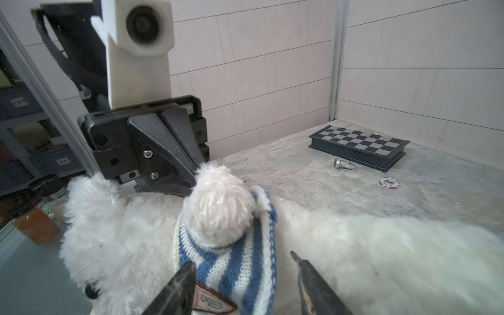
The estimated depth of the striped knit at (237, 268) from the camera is 4in.
